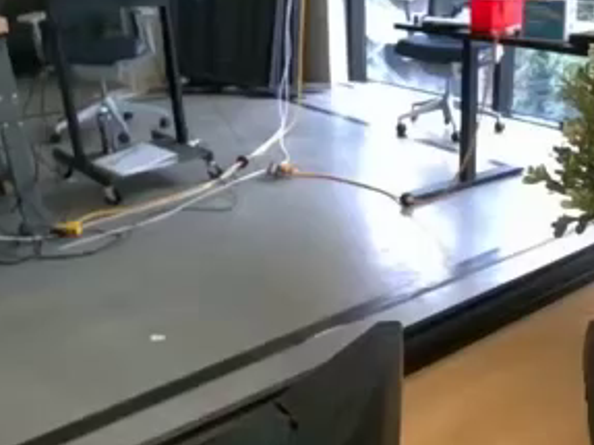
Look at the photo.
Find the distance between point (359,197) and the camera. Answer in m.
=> About 2.691 m from the camera.
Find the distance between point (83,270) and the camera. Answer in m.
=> About 2.237 m from the camera.
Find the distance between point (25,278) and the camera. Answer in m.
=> About 2.219 m from the camera.
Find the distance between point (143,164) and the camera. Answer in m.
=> About 2.686 m from the camera.
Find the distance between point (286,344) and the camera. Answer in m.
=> About 1.749 m from the camera.
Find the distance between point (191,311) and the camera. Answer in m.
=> About 1.954 m from the camera.
